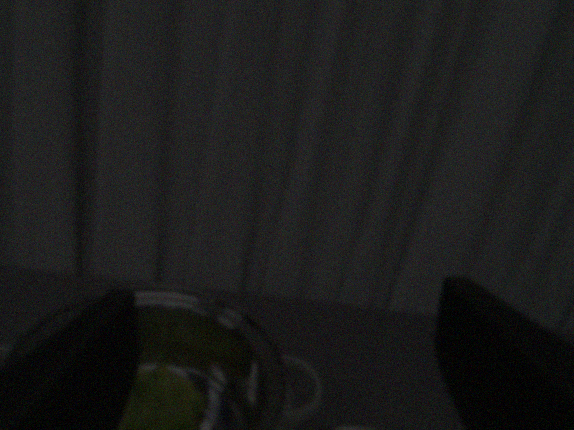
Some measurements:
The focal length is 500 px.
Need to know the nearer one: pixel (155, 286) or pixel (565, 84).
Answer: Pixel (155, 286).
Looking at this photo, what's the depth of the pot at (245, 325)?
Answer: I'd say 51.5 cm.
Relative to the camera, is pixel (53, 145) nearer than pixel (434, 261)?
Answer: Yes
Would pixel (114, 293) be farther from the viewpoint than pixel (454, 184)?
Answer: No
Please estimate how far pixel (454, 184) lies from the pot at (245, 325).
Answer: Around 39.8 cm, point to point.
